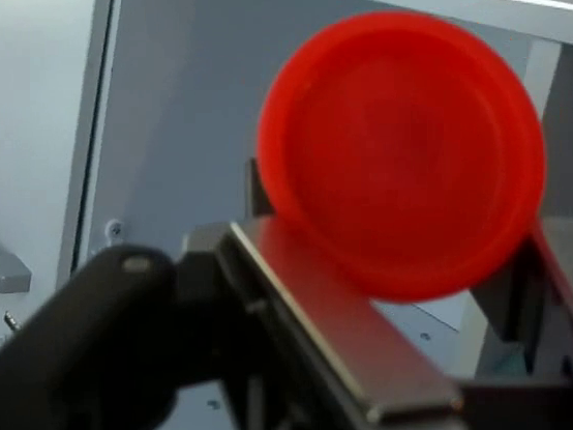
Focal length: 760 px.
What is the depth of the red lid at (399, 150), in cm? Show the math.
Actual span ~ 4.7 cm
Opposite edges: (291, 57), (516, 249)
Span in pixels = sqrt((516 - 291)**2 + (249 - 57)**2) = 296 px
Depth = focal length * actual span / span in pixels = 760 * 4.7 / 296 = 12.1 cm
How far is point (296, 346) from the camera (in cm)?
9.1
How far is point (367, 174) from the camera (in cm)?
12.9
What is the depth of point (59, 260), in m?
0.433
